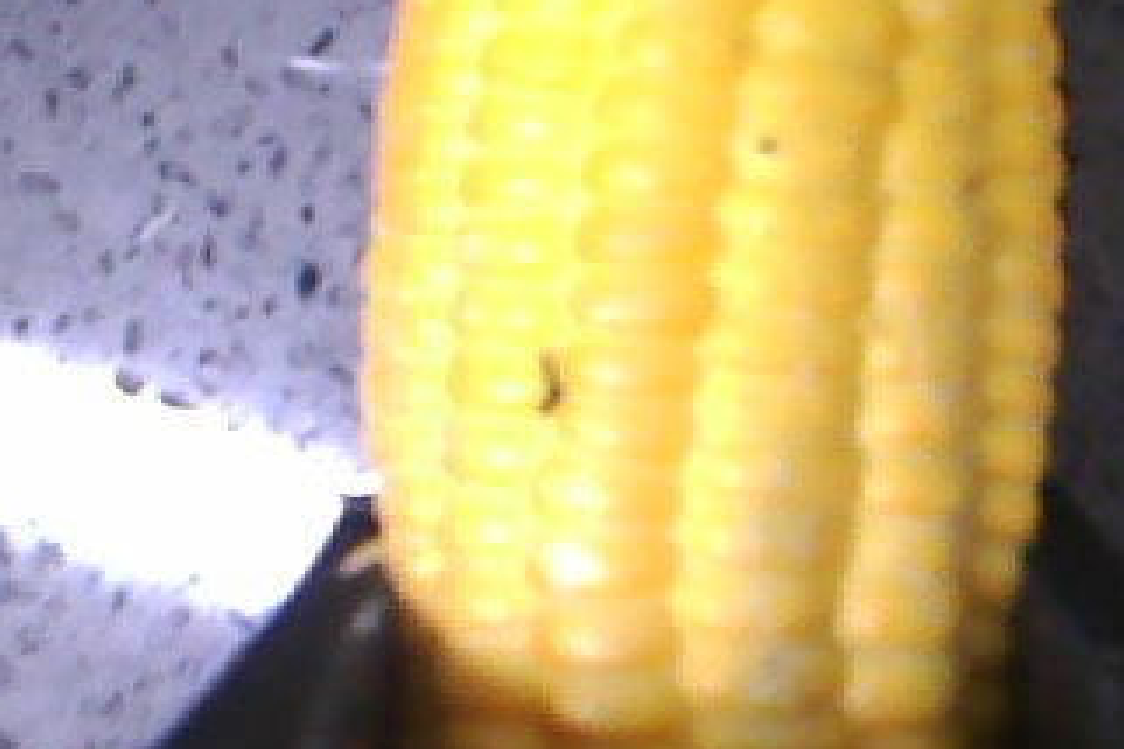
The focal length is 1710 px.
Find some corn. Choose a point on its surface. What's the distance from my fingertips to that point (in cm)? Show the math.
Where the fingertips would meet: at (661, 607), depth ~ 11.7 cm
Corn: at (712, 309), depth ~ 9.7 cm
Ahead = object depth - fingertip depth = 9.7 - 11.7 = -2.0 cm
Right of the fingertips ~ 0.3 cm
Down from the fingertips ~ -2.2 cm
Total distance = sqrt(ahead**2 + right**2 + down**2) = sqrt((-2.0)**2 + 0.3**2 + (-2.2)**2) = 3.0 cm
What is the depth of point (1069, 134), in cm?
14.3
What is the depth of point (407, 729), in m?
0.085
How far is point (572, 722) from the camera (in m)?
0.092
